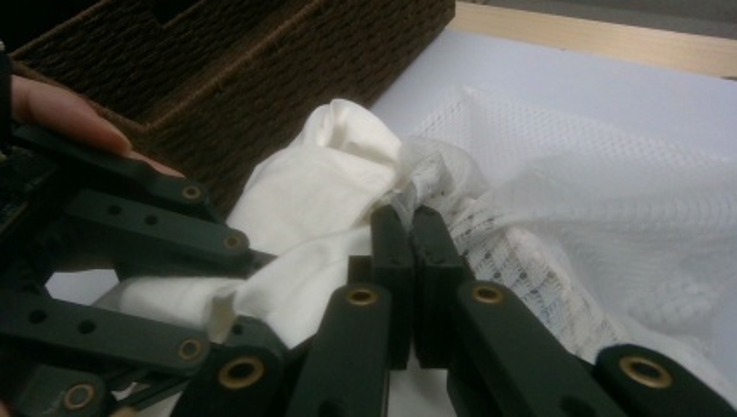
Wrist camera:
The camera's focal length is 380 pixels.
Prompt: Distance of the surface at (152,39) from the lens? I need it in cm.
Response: 43.9

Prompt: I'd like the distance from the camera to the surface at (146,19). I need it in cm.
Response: 42.7

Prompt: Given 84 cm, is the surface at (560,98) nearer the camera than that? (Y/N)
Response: Y

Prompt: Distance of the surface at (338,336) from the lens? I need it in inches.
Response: 2.4

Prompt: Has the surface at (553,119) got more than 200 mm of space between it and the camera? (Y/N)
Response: Y

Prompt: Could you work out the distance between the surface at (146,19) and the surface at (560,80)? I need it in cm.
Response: 44.9

